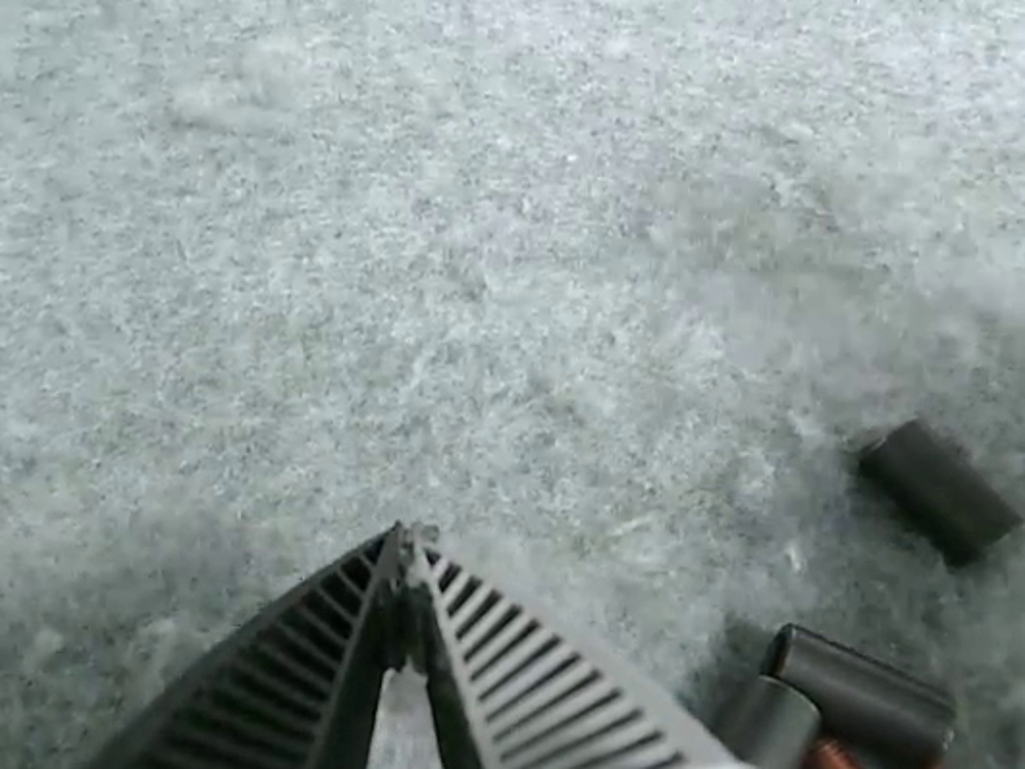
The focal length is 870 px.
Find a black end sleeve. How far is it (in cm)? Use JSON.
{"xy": [862, 687], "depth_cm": 16.8}
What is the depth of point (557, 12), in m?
0.319
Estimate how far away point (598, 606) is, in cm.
18.9
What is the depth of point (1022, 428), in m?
0.225
